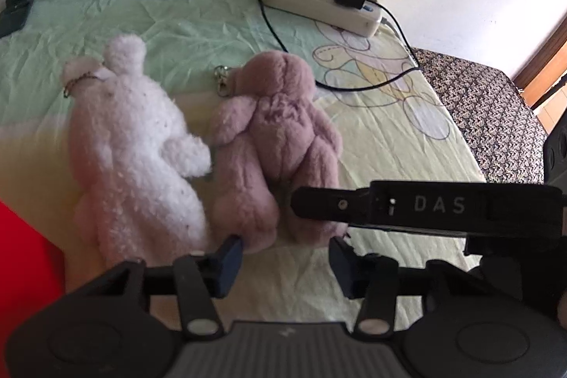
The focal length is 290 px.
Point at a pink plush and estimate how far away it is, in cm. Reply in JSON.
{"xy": [268, 132], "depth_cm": 18.4}
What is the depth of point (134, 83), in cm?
14.3
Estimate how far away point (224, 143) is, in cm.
18.2
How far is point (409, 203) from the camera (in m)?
0.101
